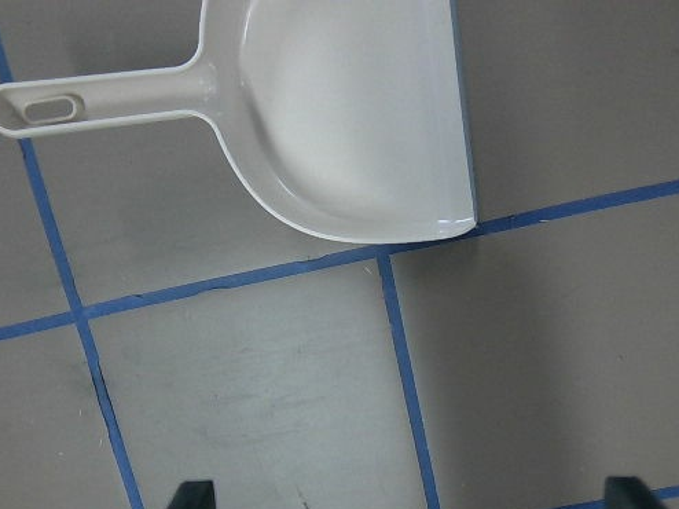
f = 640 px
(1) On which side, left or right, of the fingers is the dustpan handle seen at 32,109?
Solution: left
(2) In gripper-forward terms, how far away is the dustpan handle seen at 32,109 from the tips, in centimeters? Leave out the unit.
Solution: 24.6
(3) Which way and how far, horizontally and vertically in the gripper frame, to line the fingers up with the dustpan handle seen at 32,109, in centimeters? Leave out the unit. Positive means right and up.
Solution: [-21.3, 12.0]
